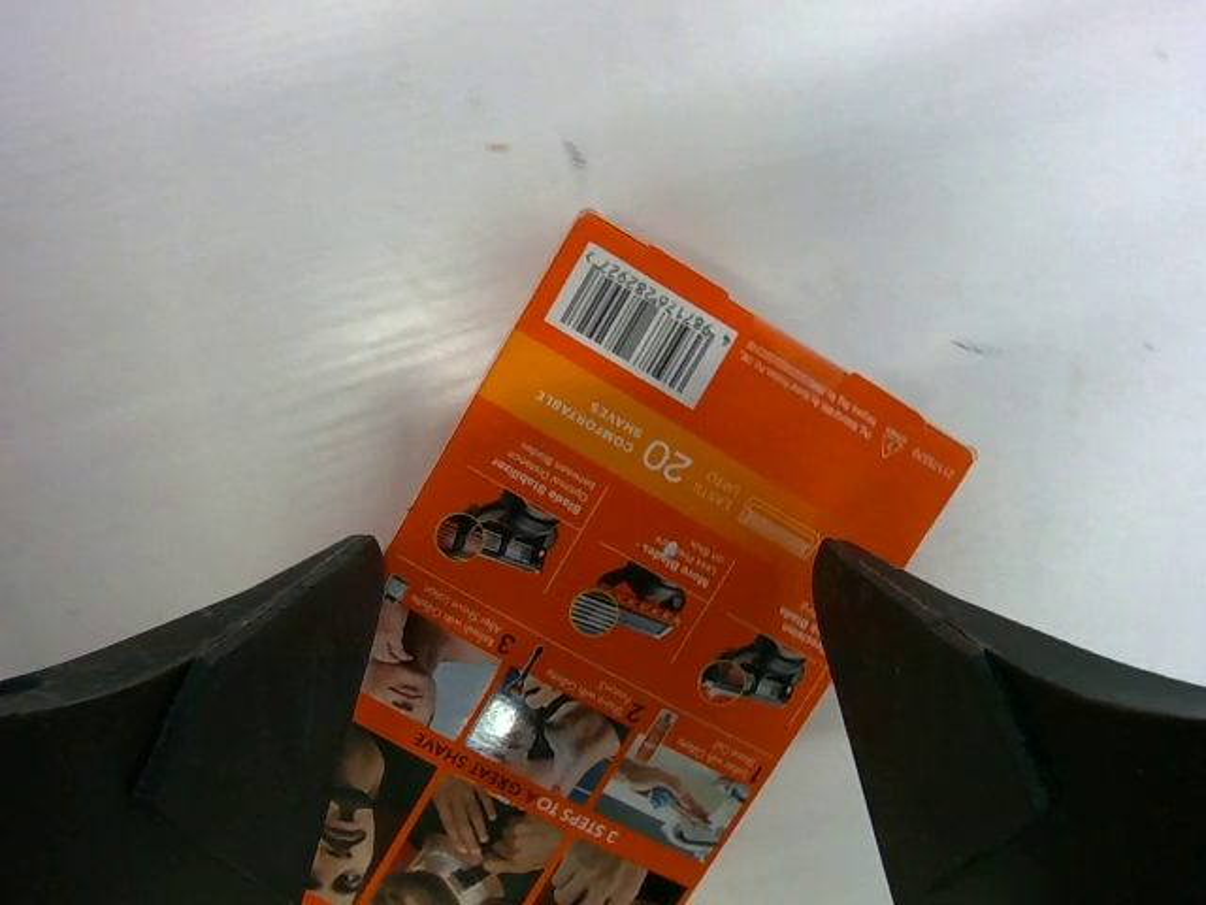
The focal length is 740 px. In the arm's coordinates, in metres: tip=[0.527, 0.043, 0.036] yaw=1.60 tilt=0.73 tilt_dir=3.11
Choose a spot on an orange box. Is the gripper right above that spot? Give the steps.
Orange box: at (596, 674)
Spot straight below the gripper: (584, 539)
Error right in the image ≈ 0.003 m
Error up in the image ≈ -0.029 m
Image right, in the arm's axes = (cos(yaw), sin(yaw)) = (cos(1.60), sin(1.60)) = (-0.029, 1.000)
Image up, in the arm's axes = (-sin(yaw), cos(yaw)) = (-1.000, -0.029)
Move = error right × image right + error up × image up = 0.003 × (-0.029, 1.000) + (-0.029) × (-1.000, -0.029) = (0.029, 0.004) m
New position = tip + move = (0.527, 0.043) + (0.029, 0.004) = (0.556, 0.047) m
Distance to move = √(0.029² + 0.004²) = 0.029 m
Lined up (within 0.02 m)? 0.029 ≥ 0.02, so no
